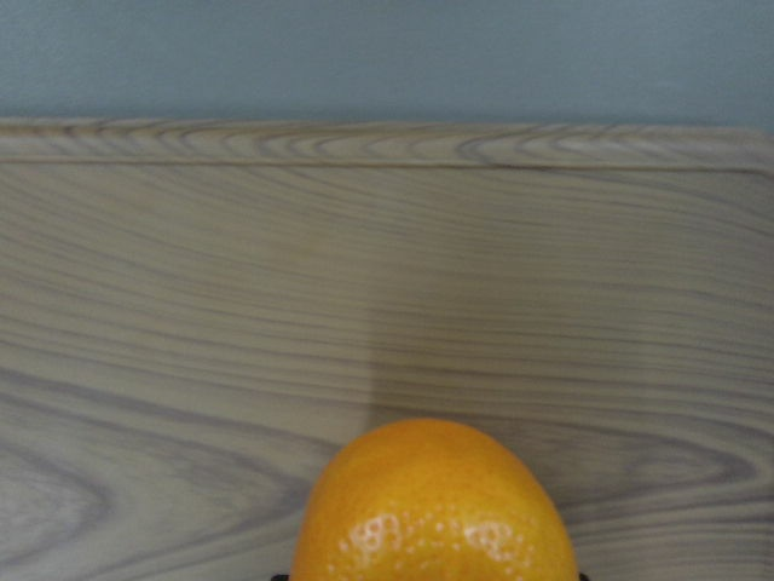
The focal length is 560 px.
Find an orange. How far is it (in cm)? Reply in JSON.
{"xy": [423, 501], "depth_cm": 11.5}
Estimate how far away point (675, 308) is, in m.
0.169
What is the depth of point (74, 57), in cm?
17.1
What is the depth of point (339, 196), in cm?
16.6
